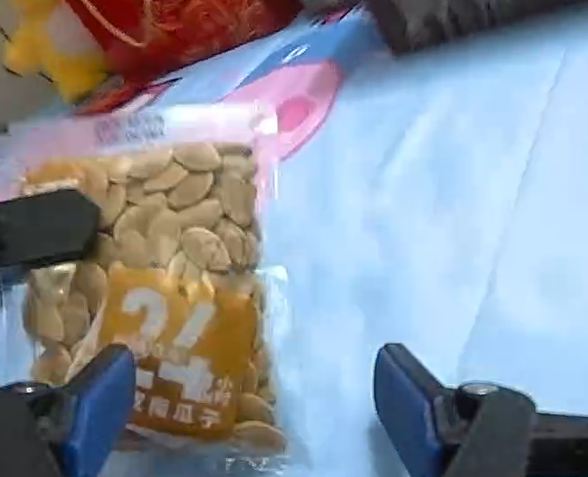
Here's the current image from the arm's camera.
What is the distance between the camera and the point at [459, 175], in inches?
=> 8.9 inches
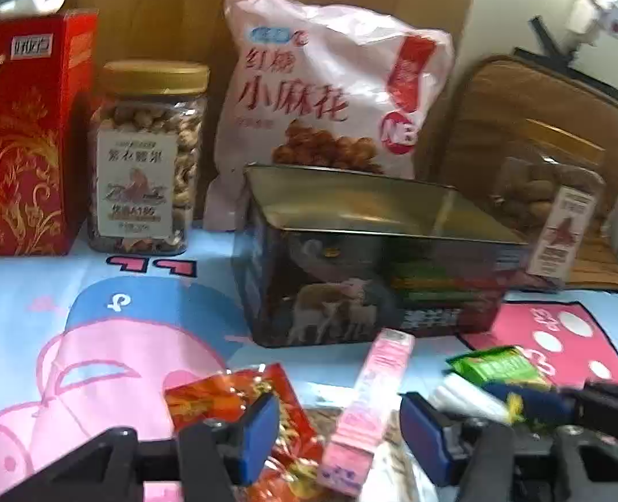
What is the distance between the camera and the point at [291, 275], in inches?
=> 9.7 inches
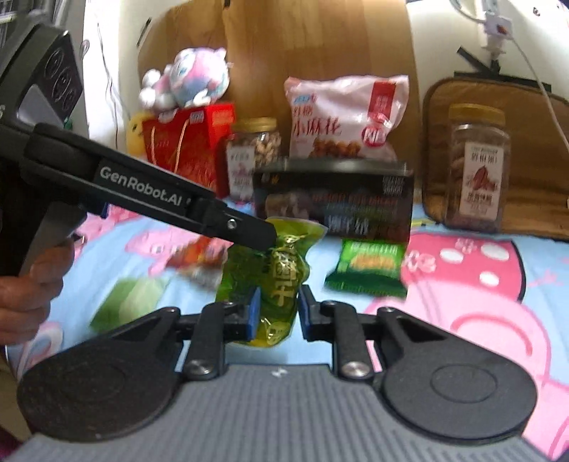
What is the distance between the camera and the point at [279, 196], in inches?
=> 12.9 inches
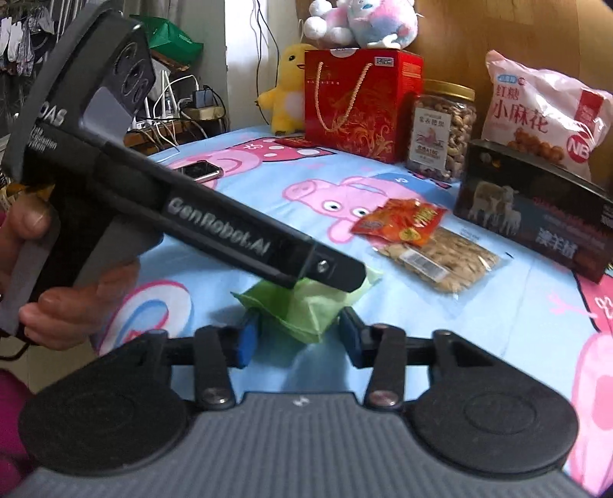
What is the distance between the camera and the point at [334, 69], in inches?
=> 17.2 inches
